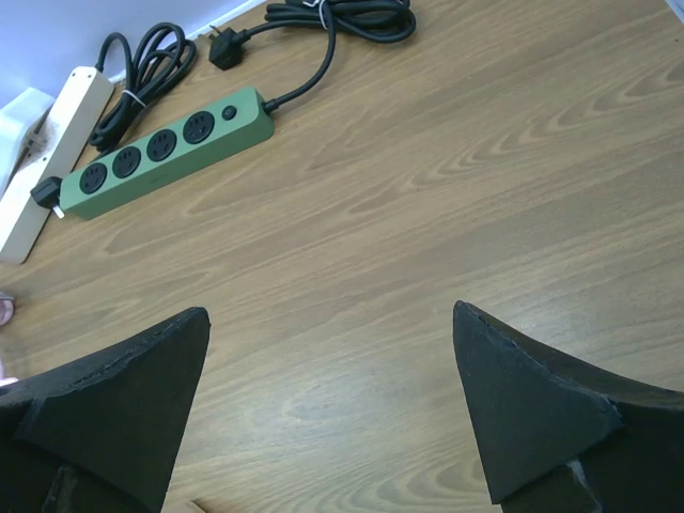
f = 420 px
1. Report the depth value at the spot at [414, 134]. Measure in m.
roughly 0.360 m
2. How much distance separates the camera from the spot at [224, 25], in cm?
roughly 48.9 cm
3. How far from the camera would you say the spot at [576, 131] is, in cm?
roughly 31.3 cm
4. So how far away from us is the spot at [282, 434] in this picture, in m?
roughly 0.314 m
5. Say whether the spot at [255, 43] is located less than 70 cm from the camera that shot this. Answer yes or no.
yes
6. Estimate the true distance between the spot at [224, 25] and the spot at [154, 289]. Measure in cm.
roughly 31.7 cm
